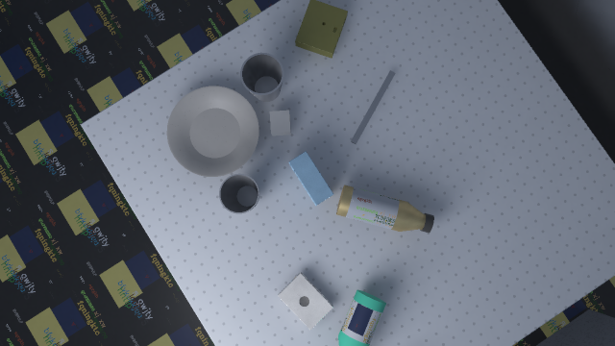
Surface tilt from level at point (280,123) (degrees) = 0
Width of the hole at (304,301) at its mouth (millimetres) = 17
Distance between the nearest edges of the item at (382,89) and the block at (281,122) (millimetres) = 102
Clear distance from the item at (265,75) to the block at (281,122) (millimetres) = 20
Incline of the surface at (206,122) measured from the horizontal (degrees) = 0
